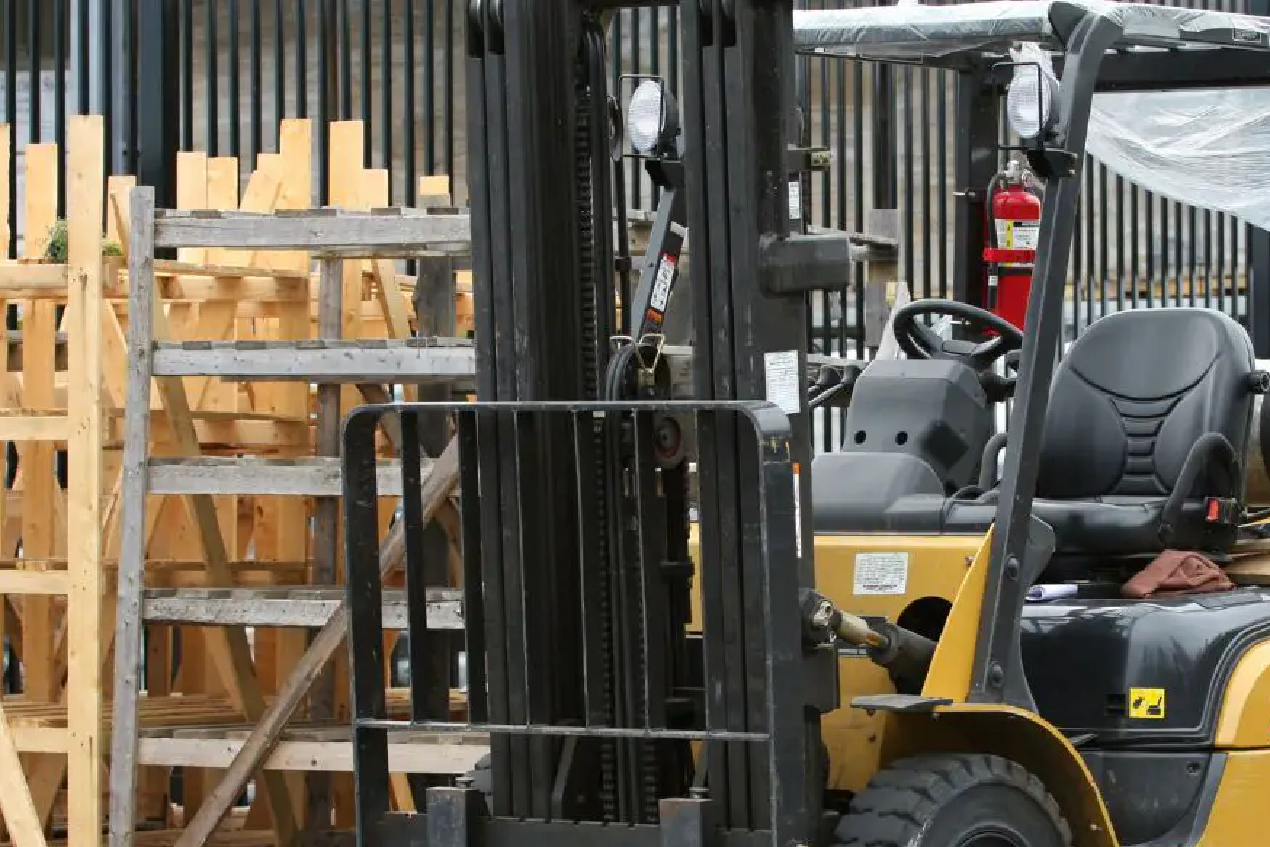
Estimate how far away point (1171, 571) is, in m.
8.625
